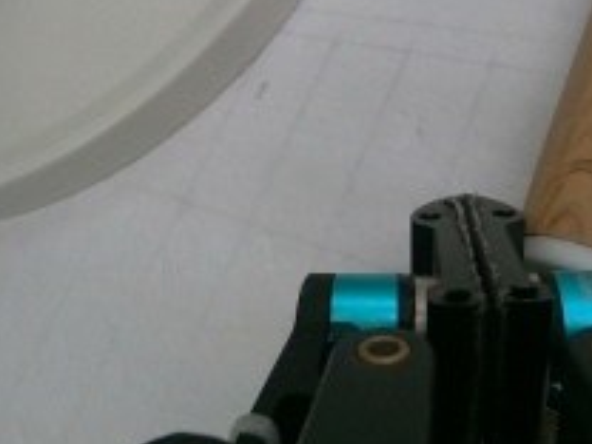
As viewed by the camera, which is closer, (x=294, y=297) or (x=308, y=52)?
(x=294, y=297)

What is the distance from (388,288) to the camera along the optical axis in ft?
0.27

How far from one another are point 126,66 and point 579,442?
128 mm

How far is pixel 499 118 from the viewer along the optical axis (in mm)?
118

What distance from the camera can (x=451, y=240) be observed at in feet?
0.28

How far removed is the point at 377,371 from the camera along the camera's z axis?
0.213 feet

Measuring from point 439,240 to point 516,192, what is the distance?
0.111ft

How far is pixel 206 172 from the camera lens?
14.7 centimetres

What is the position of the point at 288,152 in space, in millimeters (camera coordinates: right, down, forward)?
(-1, -15, 139)

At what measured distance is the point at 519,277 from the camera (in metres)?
0.07

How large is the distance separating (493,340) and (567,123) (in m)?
0.05

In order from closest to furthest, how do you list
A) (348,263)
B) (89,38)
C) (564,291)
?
(564,291), (348,263), (89,38)

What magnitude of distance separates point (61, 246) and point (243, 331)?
0.190ft

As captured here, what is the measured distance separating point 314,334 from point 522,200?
2.05 inches

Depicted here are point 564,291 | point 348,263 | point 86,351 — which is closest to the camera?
point 564,291

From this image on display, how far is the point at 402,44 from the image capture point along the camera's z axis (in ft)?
0.45

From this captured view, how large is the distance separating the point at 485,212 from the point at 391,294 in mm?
21

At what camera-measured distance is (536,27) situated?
122mm

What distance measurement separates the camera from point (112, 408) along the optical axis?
13.5 centimetres

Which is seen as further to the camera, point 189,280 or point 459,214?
point 189,280

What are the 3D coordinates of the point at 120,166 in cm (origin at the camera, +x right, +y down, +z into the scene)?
(-4.1, -1.3, 15.8)

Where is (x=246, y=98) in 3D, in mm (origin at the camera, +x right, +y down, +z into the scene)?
(-11, -29, 150)

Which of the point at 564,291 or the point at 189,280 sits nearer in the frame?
the point at 564,291
